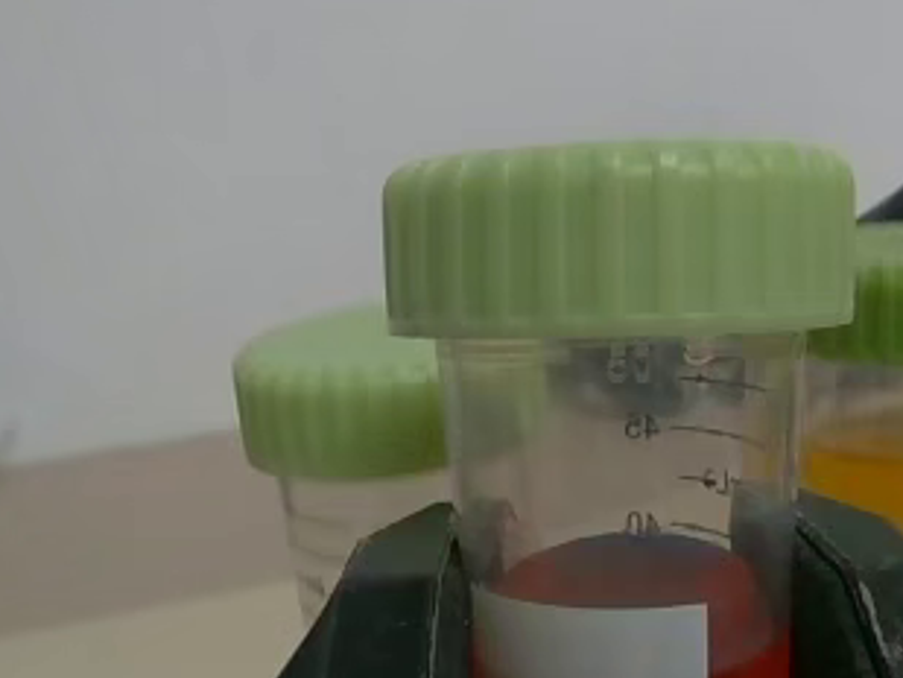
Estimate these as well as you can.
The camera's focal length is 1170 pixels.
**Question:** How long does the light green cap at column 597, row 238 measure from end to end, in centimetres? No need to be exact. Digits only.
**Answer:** 3

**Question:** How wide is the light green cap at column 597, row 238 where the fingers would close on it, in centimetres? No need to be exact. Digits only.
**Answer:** 1

